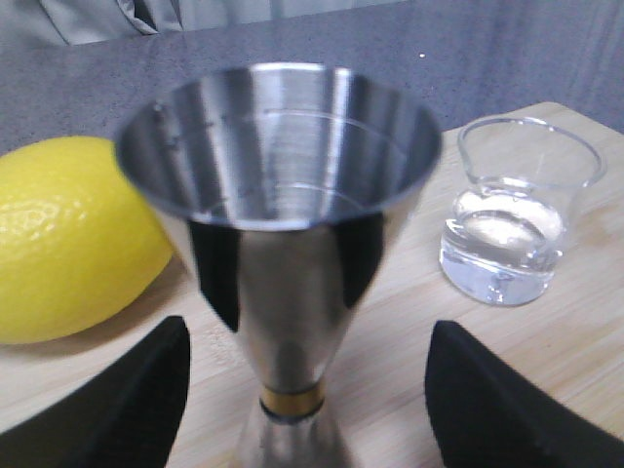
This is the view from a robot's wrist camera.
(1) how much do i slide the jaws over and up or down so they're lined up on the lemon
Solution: 71 mm left / 10 mm up
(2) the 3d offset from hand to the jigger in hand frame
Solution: 6 mm left / 46 mm up / 7 mm back
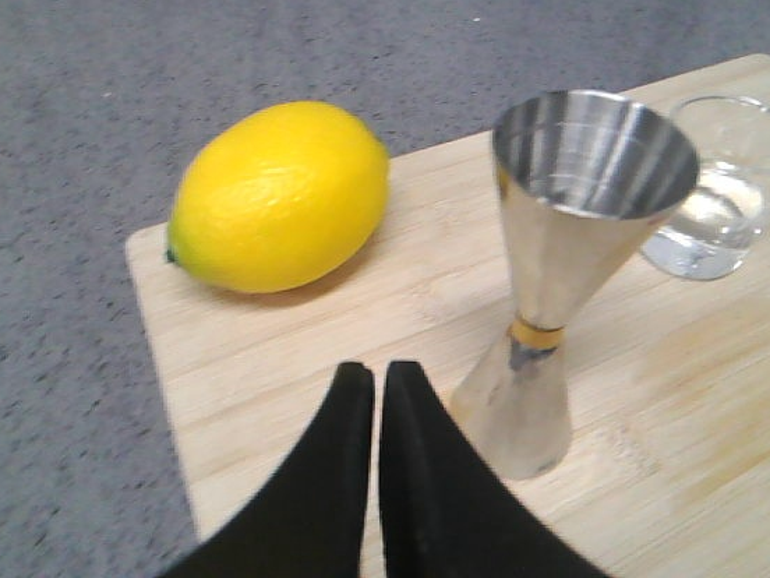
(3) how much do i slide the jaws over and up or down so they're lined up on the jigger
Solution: 56 mm right / 21 mm up
